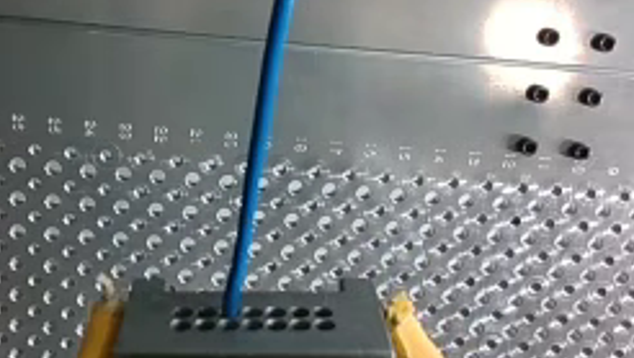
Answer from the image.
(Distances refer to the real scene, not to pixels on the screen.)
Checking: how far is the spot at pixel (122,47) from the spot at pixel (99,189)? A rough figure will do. 8cm.
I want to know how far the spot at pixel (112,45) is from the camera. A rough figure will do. 42cm.
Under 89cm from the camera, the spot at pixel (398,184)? Yep.
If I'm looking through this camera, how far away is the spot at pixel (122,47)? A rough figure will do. 42cm.
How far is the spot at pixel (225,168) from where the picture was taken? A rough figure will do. 44cm.
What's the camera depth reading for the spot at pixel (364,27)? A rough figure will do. 43cm.
